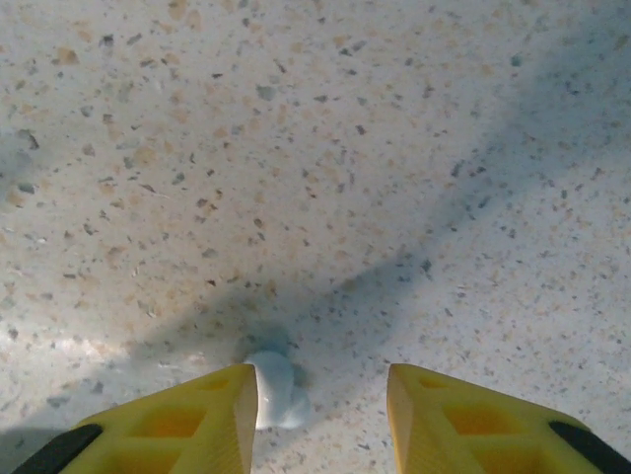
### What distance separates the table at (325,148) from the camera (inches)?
Along the camera's viewing axis, the table at (325,148) is 4.1 inches out.

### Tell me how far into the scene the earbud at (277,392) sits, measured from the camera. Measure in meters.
From the viewpoint of this photo, the earbud at (277,392) is 0.112 meters away.

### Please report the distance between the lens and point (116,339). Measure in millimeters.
Point (116,339) is at a depth of 99 millimeters.

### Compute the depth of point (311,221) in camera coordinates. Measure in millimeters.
The distance between the lens and point (311,221) is 108 millimeters.

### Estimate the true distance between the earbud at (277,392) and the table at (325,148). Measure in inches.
The straight-line distance between the earbud at (277,392) and the table at (325,148) is 2.8 inches.

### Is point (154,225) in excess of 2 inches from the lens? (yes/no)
Yes

